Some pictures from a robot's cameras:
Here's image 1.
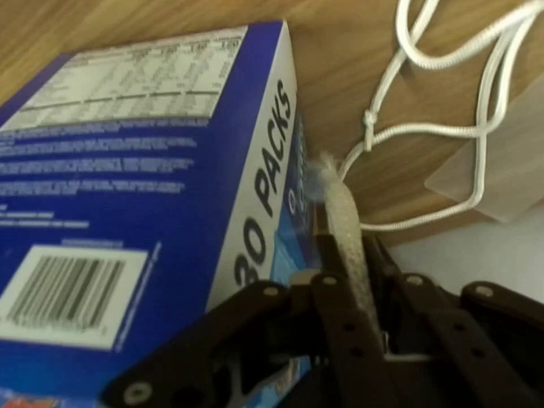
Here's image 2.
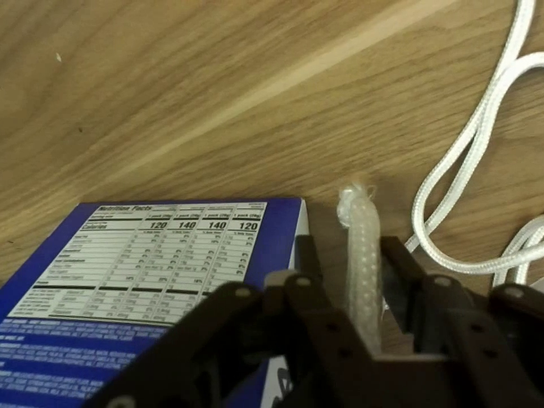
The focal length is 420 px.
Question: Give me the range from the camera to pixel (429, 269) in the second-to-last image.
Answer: 41.2 cm

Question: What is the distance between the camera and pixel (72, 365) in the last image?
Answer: 18.5 cm

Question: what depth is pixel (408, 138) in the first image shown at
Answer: 32.2 cm

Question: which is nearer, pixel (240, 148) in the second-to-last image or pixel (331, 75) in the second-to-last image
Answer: pixel (240, 148) in the second-to-last image

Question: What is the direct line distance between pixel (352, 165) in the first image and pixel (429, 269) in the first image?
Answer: 14.6 cm

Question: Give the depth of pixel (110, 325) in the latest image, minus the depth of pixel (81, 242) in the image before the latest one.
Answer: 5.4 cm

